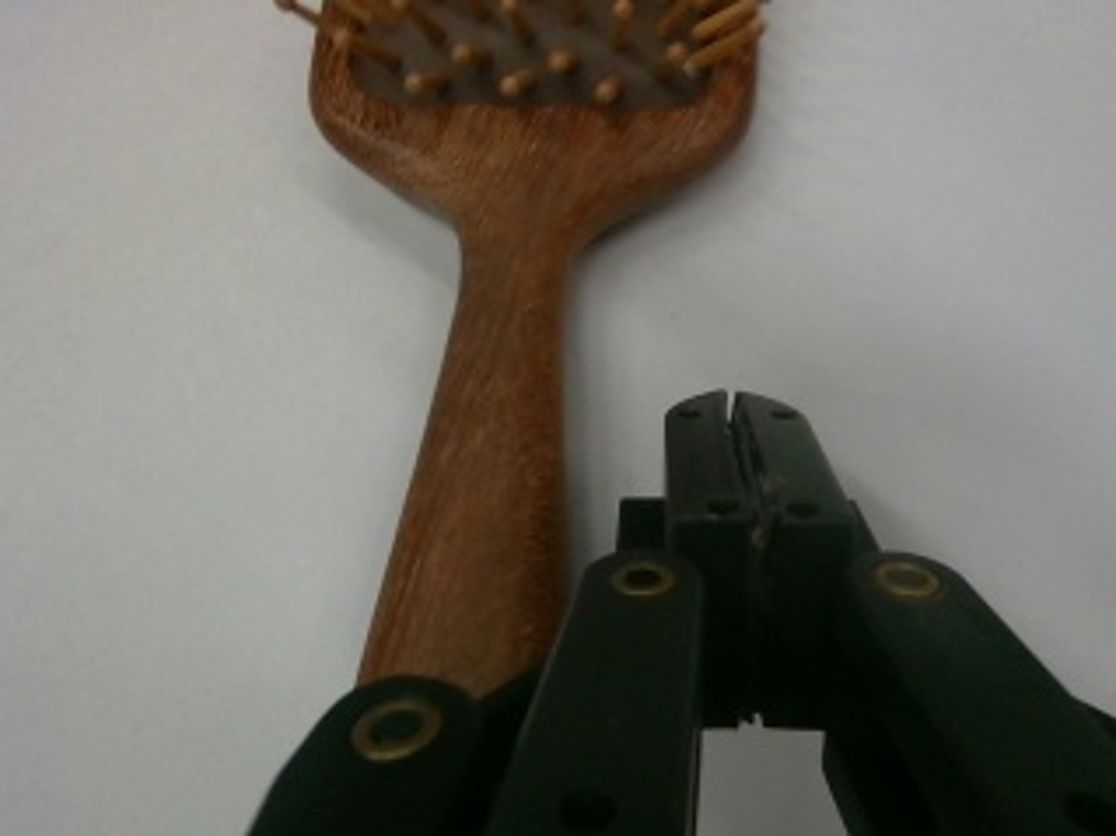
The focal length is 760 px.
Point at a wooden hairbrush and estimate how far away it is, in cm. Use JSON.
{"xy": [533, 113], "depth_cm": 12.9}
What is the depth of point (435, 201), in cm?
12.8
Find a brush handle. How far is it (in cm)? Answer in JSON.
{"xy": [470, 596], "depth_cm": 8.4}
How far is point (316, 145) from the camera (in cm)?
14.6
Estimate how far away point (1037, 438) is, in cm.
12.8
